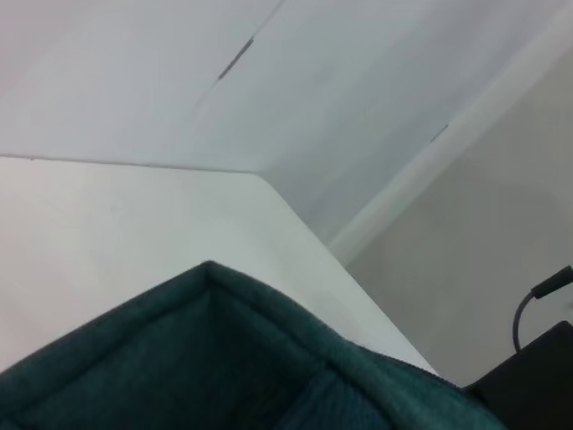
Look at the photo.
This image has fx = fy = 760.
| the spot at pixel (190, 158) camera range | 72.7 cm |
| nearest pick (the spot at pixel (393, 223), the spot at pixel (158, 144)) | the spot at pixel (158, 144) |
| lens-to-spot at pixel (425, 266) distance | 168.4 cm |
